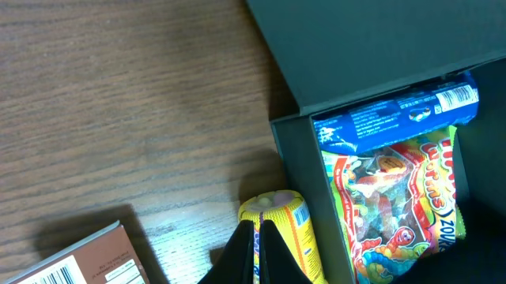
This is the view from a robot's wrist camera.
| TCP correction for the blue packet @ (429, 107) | 14.7 cm right, 0.5 cm up |
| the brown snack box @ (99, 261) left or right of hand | left |
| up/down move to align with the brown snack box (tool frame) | 8.4 cm down |
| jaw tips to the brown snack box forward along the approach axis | 5.4 cm |
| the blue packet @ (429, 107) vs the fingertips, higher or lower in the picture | higher |
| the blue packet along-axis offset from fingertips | 13.4 cm |
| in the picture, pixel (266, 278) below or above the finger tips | below |
